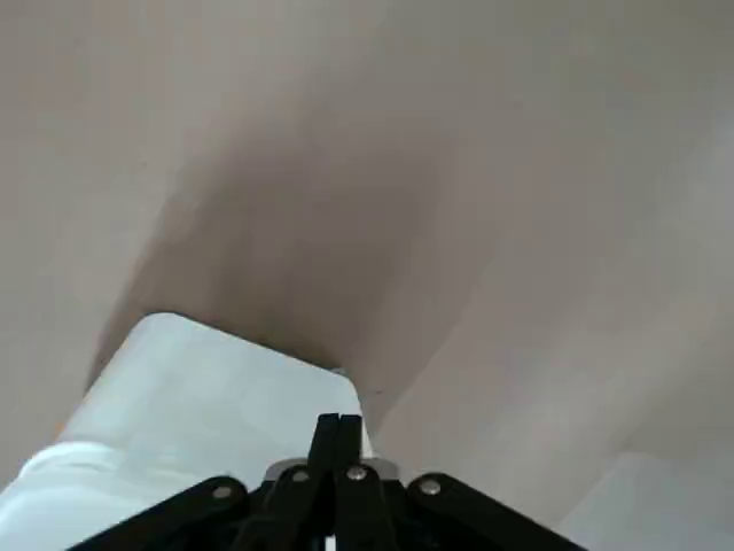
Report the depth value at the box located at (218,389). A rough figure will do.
The camera is 20 centimeters from the box located at (218,389).

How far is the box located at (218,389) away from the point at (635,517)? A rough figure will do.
The distance is about 39 centimeters.

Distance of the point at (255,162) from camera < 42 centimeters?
yes

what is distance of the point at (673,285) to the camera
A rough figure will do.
Roughly 28 centimeters.

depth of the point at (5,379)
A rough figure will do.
The depth is 24 centimeters.

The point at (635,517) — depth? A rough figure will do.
The point at (635,517) sits about 38 centimeters away.

